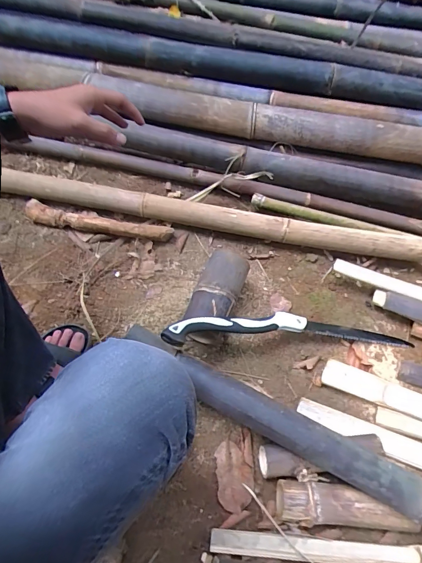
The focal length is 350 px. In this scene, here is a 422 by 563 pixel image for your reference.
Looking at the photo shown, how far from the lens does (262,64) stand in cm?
107.5

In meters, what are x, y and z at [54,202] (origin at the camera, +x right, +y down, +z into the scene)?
(-0.432, -0.217, 0.979)

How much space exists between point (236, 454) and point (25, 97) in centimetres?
69.0

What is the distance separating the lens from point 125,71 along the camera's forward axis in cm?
111.6

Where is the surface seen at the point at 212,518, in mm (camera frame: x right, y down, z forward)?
(2, 443, 663)

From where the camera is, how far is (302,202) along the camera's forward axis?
1.009m

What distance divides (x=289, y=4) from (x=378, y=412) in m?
1.678

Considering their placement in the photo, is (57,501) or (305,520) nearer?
(57,501)

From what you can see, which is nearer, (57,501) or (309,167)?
(57,501)

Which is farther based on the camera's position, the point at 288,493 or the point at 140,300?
the point at 140,300

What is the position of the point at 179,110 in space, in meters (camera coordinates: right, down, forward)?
(-0.091, -0.499, 1.034)

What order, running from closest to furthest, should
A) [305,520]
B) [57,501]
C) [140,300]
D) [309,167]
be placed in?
1. [57,501]
2. [305,520]
3. [140,300]
4. [309,167]

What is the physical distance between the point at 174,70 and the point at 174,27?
18.9 centimetres

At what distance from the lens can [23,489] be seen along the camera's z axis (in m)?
0.302

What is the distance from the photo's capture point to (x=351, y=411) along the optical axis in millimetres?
778

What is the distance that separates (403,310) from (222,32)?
102.0cm

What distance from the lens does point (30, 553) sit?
1.020 feet

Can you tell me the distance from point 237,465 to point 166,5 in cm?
150.0

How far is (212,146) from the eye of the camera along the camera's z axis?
3.289ft

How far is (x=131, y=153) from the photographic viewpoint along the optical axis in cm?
106.0

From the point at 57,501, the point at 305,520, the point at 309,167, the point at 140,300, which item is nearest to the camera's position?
the point at 57,501

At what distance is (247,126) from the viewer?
0.995m

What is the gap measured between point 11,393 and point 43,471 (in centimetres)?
31.6
